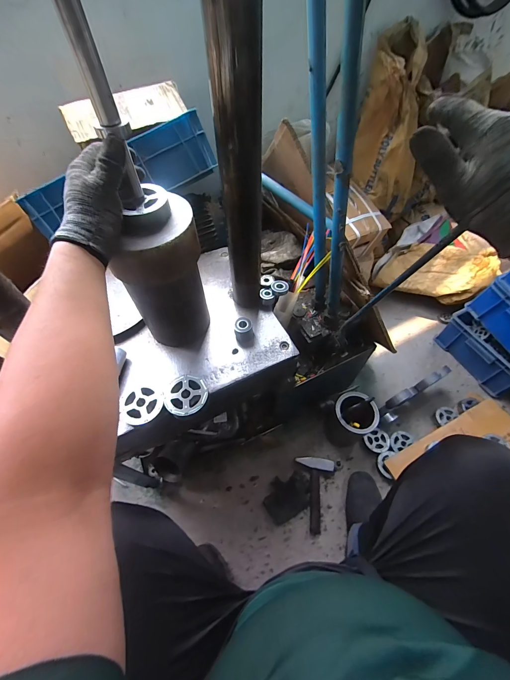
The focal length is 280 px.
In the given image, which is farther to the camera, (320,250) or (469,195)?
(320,250)

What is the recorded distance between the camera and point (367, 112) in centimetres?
101.5

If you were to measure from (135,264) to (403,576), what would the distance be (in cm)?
60.2

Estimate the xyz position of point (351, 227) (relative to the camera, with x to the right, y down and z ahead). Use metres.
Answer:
(0.334, -0.387, 0.956)

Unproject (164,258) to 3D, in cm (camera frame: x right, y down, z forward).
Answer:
(-12.8, -11.5, 39.3)

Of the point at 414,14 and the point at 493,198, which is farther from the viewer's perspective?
the point at 414,14

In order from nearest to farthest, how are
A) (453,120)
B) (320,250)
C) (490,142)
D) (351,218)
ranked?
(490,142)
(453,120)
(320,250)
(351,218)

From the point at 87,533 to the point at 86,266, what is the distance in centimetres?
24.7

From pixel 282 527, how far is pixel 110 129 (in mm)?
939

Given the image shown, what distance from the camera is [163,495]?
31.67 inches

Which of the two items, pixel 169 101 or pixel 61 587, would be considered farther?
pixel 169 101

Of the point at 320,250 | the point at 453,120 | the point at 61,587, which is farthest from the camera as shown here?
the point at 320,250

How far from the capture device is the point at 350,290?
2.372 feet

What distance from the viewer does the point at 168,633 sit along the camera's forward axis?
1.116 feet

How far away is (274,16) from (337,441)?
1.343 meters

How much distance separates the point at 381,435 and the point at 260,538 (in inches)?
18.90

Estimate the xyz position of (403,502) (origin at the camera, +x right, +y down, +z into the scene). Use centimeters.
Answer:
(25.2, 27.6, 46.9)

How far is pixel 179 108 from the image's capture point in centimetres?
62.6

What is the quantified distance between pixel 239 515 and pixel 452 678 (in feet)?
2.108

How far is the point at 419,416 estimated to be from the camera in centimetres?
97.2

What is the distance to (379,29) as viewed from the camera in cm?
91.8

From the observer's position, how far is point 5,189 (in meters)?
0.761

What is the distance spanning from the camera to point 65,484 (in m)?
0.196
